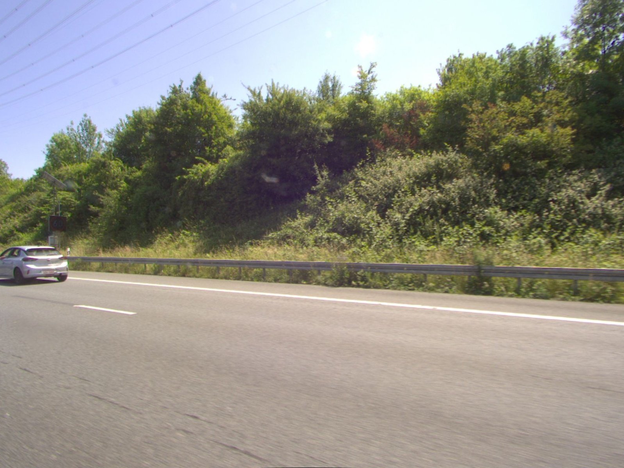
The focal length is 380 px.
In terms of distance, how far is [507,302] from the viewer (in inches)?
383

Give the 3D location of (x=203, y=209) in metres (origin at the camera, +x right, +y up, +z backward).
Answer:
(-7.55, 1.62, -26.61)

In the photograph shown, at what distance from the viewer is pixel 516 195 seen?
15763 millimetres

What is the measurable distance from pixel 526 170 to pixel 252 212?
15284mm

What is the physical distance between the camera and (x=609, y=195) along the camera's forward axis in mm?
14181

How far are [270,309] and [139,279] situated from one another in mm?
9972

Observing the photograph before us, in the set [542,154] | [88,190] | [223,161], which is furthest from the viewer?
[88,190]

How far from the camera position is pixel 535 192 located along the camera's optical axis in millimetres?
15586

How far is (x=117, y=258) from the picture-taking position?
69.7 ft

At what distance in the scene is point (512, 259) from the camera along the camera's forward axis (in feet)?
38.5

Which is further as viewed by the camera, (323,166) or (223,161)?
(223,161)

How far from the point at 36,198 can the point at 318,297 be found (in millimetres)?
41494

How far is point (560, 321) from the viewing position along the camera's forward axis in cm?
731

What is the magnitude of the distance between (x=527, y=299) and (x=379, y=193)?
10.1 meters

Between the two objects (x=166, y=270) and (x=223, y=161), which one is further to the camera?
(x=223, y=161)

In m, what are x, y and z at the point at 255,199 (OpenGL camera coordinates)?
(-3.67, 2.16, -24.68)

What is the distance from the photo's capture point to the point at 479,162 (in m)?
18.8

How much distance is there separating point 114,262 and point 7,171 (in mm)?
52299

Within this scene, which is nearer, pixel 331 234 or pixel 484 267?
pixel 484 267

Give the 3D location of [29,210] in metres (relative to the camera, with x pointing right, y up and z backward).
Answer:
(-27.14, 2.22, -36.41)

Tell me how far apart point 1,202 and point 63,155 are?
950cm

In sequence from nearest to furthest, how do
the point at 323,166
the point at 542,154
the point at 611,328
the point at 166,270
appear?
the point at 611,328 → the point at 542,154 → the point at 166,270 → the point at 323,166

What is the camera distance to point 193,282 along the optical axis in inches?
576
